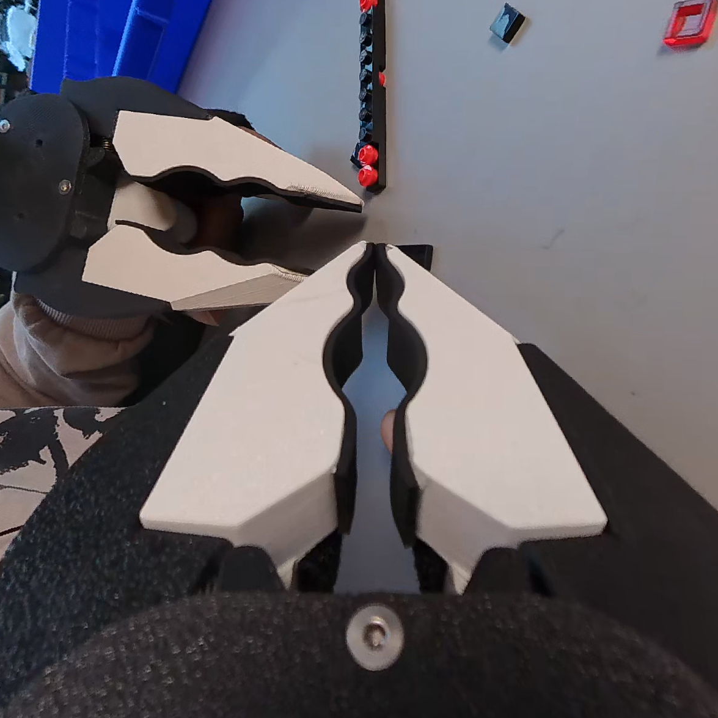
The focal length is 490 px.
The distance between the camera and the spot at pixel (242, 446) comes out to 3.0 inches.
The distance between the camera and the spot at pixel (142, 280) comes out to 7.3 inches.
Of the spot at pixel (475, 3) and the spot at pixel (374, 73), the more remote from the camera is the spot at pixel (374, 73).
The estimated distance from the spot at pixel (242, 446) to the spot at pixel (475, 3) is 5.8 inches.
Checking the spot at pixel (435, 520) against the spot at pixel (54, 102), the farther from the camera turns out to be the spot at pixel (54, 102).
